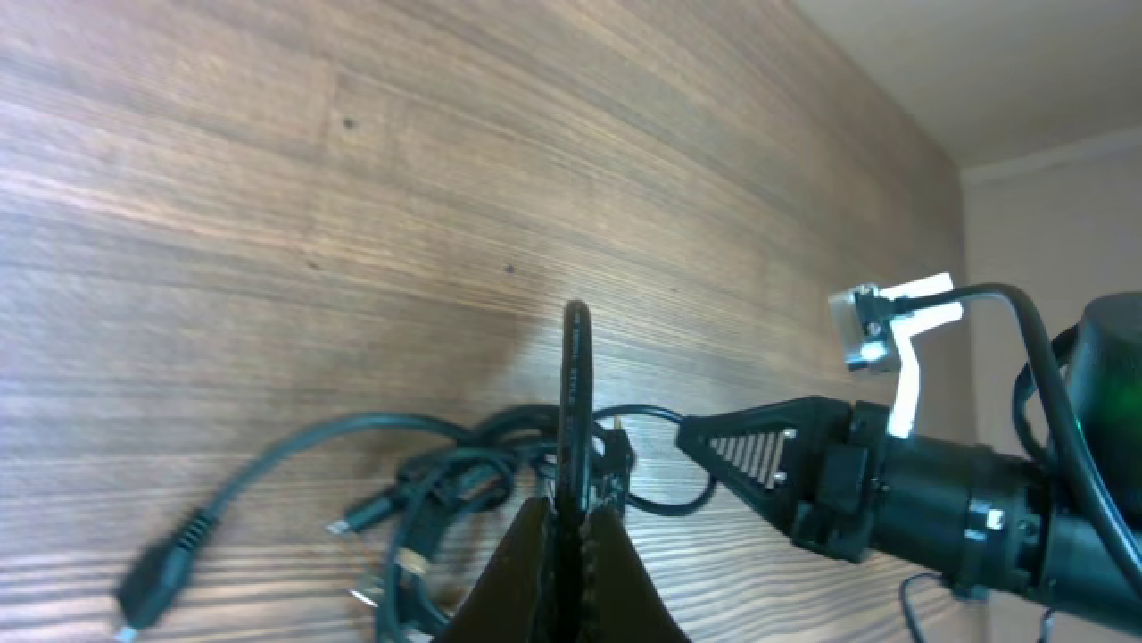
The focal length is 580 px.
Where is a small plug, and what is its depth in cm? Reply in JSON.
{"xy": [156, 579], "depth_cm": 21.4}
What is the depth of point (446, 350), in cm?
30.4
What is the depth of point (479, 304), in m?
0.320
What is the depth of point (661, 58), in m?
0.445
